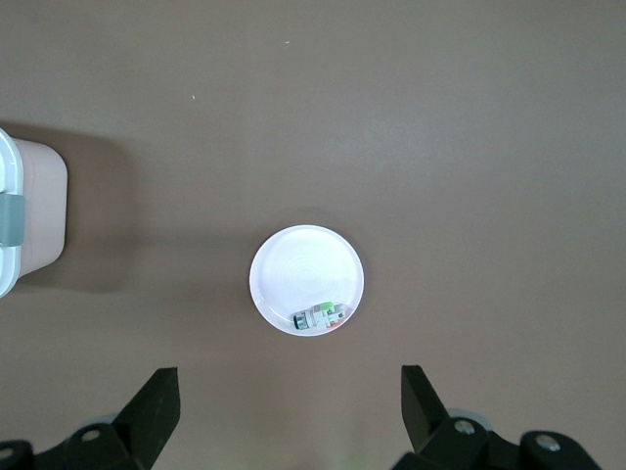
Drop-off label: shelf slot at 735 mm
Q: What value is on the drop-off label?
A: The drop-off label says 735 mm.
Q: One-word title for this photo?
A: Minimalism
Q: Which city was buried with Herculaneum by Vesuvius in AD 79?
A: Pompeii was buried in the same eruption.
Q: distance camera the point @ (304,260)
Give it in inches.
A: Approximately 24.4 inches
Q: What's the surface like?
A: It's a plain, smooth, grey-brown surface.
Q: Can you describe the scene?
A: A round white dish or lid sits near the middle of the view, holding a small item with a printed white and green label. A pale container with a light blue-grey latch is partly visible at the left edge. Two black gripper fingers reach in from the bottom.
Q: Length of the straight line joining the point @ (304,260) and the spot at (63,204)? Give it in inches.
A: Approximately 15.5 inches
